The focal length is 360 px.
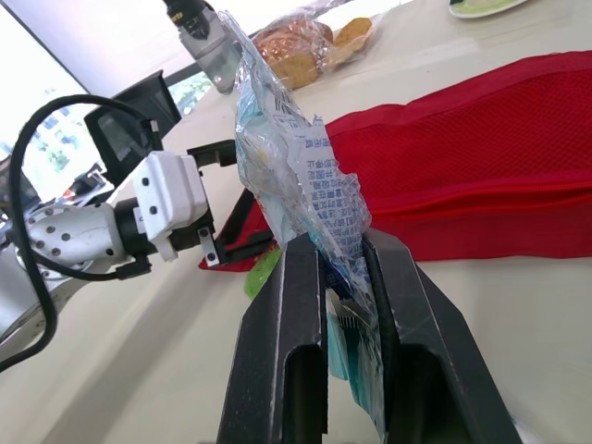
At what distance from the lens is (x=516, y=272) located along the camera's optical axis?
7.66 inches

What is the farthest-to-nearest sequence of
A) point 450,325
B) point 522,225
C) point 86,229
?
point 86,229, point 522,225, point 450,325

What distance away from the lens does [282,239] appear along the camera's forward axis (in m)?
0.117

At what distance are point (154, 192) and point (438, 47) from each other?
0.349 meters

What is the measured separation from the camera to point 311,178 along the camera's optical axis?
0.077m

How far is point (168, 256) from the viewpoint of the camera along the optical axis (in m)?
0.266

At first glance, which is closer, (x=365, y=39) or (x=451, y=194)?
(x=451, y=194)

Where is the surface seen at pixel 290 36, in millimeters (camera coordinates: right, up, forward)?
(-10, 259, 495)

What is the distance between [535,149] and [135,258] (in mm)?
295

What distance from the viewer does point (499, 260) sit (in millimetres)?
204

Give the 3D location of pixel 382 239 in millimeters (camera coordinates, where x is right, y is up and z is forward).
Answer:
(19, -4, 80)

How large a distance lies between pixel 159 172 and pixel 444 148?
20.3cm

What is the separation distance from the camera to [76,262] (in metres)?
0.262

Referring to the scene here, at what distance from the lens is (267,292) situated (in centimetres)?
6.7

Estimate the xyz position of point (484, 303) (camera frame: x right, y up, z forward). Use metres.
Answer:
(0.101, -0.044, 0.193)

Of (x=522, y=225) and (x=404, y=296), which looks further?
(x=522, y=225)

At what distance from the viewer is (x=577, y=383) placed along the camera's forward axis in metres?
0.151

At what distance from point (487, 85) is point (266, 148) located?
26.4cm

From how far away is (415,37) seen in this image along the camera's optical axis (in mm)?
446

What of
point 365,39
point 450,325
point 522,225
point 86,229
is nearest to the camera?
point 450,325

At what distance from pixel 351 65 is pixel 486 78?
237mm

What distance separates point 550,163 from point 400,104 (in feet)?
0.481

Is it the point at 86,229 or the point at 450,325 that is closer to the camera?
the point at 450,325
